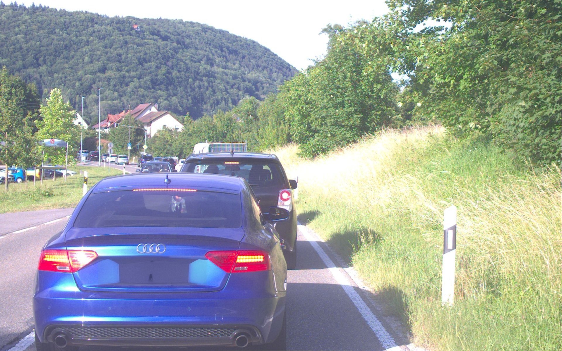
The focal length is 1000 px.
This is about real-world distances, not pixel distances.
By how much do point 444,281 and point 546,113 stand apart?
7569 mm

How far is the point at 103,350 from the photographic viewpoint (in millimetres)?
6637

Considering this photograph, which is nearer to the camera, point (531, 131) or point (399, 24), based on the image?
point (531, 131)

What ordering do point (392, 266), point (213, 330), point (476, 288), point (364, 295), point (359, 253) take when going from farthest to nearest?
point (359, 253), point (392, 266), point (364, 295), point (476, 288), point (213, 330)

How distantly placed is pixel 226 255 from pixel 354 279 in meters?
6.38

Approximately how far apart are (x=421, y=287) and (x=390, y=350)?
9.71 feet

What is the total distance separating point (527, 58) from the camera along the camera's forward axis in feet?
66.8

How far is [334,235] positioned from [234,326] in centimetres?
1300

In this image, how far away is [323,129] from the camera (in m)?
65.7

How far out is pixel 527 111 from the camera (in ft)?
66.6

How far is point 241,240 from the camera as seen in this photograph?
264 inches

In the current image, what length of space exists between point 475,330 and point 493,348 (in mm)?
915

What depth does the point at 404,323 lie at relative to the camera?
9550mm

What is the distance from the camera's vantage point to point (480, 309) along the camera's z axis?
9.16 m

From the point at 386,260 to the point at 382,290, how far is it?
217cm

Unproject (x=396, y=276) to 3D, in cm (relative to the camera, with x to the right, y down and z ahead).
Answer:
(136, 120, 1159)

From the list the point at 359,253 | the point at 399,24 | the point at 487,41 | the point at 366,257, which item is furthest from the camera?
the point at 399,24

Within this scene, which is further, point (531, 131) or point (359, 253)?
point (531, 131)

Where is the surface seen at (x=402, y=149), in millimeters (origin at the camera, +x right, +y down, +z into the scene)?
(5455, -984, 44285)

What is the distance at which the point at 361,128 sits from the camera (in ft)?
189

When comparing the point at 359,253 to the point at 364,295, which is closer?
the point at 364,295

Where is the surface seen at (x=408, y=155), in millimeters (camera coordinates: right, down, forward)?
(4961, -621, 38396)

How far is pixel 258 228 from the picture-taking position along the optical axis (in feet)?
22.6
